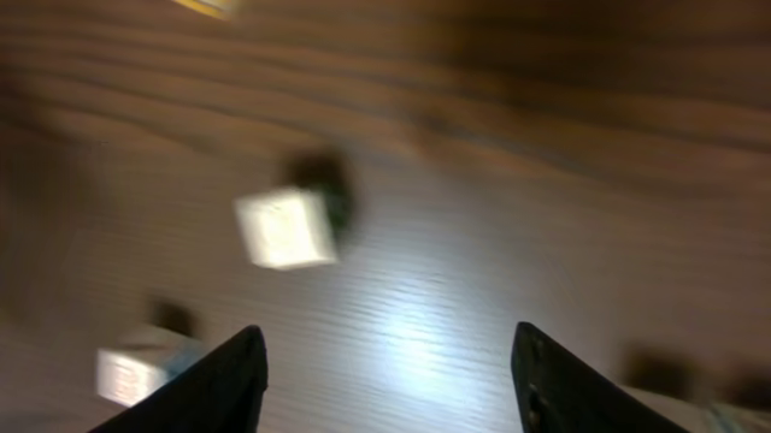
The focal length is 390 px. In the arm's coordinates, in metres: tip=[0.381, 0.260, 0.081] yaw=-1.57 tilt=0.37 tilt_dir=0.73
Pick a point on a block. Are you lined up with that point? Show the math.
Block: pixel (282, 215)
Spot straight below the gripper: (432, 261)
Gap right in the image ≈ -0.066 m
Gap up in the image ≈ 0.021 m
Image right, in the arm's axes = (cos(yaw), sin(yaw)) = (cos(-1.57), sin(-1.57)) = (0.001, -1.000)
Image up, in the arm's axes = (-sin(yaw), cos(yaw)) = (1.000, 0.001)
Move = gap right * image right + gap up * image up = -0.066 * (0.001, -1.000) + 0.021 * (1.000, 0.001) = (0.021, 0.066) m
Goal = tip + move = (0.381, 0.260) + (0.021, 0.066) = (0.402, 0.326) m
Length of the move = sqrt(0.021^2 + 0.066^2) = 0.069 m
Lined up (within 0.02 m)? 0.069 >= 0.02, so no
